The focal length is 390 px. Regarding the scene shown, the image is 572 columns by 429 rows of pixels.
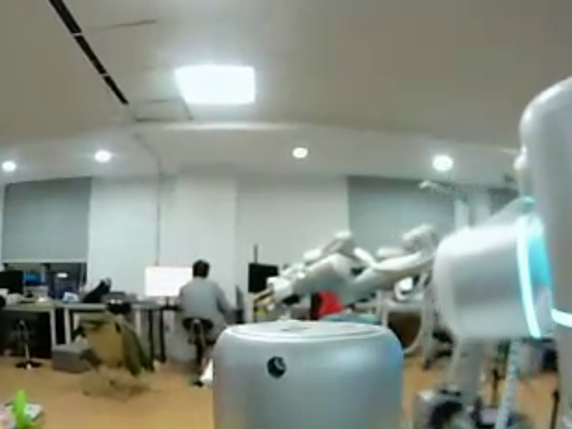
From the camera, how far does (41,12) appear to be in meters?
1.80

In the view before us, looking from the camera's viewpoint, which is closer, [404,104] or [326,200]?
[404,104]

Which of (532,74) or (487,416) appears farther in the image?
(532,74)

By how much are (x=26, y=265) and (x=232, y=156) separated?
126.40 inches

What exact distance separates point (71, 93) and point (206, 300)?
2387mm

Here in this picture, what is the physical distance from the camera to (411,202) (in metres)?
4.90

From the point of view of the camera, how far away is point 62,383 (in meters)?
3.20

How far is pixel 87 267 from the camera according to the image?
4.61 metres

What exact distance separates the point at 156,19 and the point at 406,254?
6.578 ft

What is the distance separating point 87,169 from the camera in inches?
182.89

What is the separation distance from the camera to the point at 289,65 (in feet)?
9.26

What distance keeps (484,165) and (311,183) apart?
224.3 centimetres

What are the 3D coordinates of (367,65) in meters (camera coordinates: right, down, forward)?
(0.593, -1.148, 2.792)

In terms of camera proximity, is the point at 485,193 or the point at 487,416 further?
the point at 485,193

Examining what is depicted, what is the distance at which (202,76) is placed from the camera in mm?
2921

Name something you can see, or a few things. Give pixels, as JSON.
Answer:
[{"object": "probe", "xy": [310, 424]}]

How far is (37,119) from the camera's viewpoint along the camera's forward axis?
323.2 centimetres

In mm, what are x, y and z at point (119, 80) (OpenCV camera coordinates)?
(-1340, -1112, 2842)
